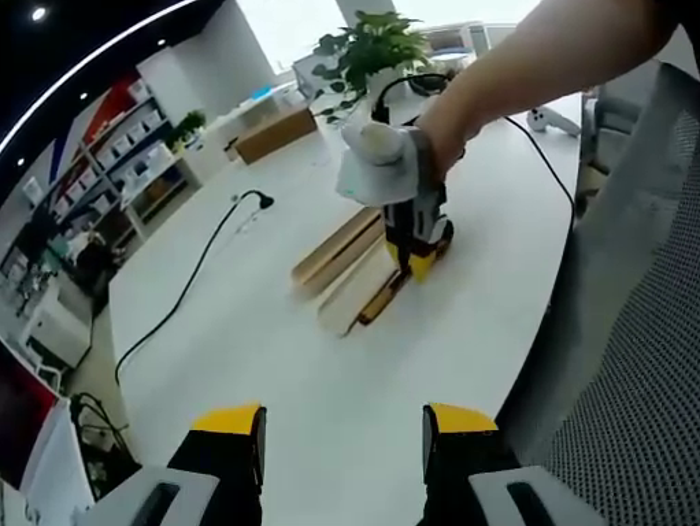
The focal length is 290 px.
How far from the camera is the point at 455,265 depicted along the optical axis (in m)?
0.35

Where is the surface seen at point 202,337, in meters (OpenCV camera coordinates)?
(-0.251, 0.124, 0.433)

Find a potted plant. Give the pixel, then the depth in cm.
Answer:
[371, 52], 79.2 cm

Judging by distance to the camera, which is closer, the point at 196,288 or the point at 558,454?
the point at 558,454

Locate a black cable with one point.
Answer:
[186,285]

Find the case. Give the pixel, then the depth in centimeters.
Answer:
[336,259], 42.0 centimeters

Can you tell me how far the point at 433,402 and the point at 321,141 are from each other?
2.672 feet

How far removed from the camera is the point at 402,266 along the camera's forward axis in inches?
14.31

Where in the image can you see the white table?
[269,354]

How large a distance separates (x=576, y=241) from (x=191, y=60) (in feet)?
19.06

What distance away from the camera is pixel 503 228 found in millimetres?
361

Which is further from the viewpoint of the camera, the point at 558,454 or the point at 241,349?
the point at 241,349

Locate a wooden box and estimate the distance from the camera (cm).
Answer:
[270, 136], 93.8 cm

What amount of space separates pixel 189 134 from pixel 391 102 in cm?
292.6

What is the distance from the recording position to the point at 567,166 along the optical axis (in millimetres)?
393

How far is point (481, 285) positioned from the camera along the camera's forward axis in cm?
31.7

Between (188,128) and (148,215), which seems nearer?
(188,128)

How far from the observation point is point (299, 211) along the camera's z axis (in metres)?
0.59

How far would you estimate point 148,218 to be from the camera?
160.17 inches

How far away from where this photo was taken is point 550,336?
0.805ft

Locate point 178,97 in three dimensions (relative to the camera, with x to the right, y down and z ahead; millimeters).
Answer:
(-3065, -2980, 3893)

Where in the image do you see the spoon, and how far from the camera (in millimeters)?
(382, 299), 352 millimeters

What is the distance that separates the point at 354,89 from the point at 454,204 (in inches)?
26.83
